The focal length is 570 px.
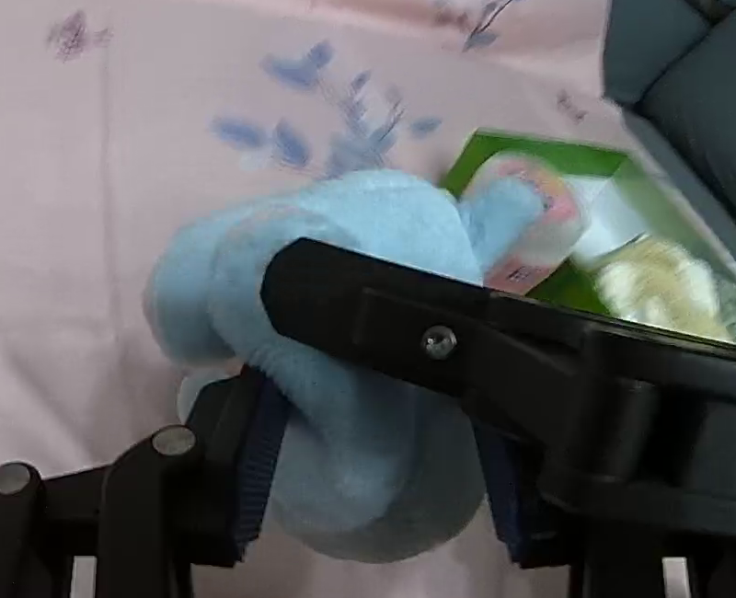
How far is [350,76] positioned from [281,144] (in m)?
0.143

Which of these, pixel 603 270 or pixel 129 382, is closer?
pixel 129 382

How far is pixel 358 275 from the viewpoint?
0.090 m

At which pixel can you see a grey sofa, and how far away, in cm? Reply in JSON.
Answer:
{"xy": [710, 71], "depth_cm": 78.3}

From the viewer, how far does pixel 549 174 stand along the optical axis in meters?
0.287

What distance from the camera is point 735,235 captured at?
716mm

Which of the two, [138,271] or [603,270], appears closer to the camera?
[138,271]

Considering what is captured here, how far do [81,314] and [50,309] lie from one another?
0.052 feet

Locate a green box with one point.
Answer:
[562,155]

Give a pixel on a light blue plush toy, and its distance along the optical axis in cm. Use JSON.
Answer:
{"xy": [348, 432], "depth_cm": 9.8}

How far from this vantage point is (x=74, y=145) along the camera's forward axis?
0.307m

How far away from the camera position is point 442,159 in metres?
0.454

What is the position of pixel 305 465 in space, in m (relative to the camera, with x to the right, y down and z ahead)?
(-0.012, 0.032, 0.104)

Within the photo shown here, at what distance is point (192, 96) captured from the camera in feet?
1.256

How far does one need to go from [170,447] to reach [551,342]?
5.6 centimetres

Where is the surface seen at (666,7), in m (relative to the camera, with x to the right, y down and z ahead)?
(0.560, -0.519, 0.838)

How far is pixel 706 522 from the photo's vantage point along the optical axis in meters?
0.046

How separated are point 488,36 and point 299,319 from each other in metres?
0.684

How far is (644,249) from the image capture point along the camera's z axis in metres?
0.319

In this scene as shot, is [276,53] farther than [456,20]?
No

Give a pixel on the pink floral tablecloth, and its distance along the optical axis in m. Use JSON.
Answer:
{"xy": [66, 236], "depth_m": 0.268}
